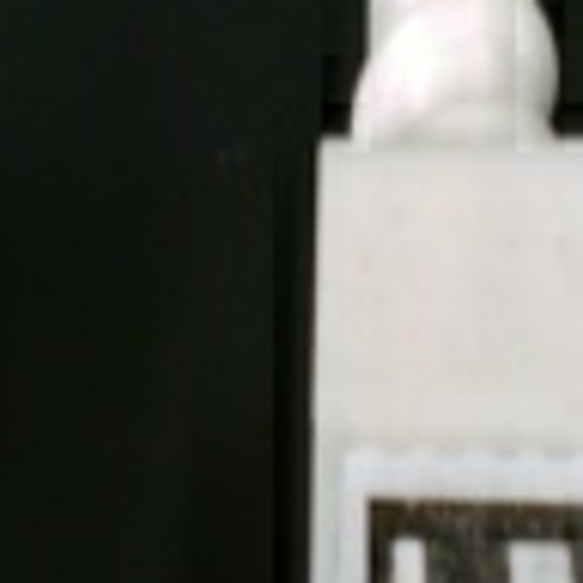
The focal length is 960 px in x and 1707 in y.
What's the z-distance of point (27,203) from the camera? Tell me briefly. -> In camera coordinates, point (27,203) has a depth of 12.9 cm.
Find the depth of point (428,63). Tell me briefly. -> The camera sees point (428,63) at a depth of 10.3 cm.
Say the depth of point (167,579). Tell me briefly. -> From the lens, point (167,579) is about 11.0 cm away.
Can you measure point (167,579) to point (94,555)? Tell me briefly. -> As the crow flies, point (167,579) to point (94,555) is 0.9 cm.
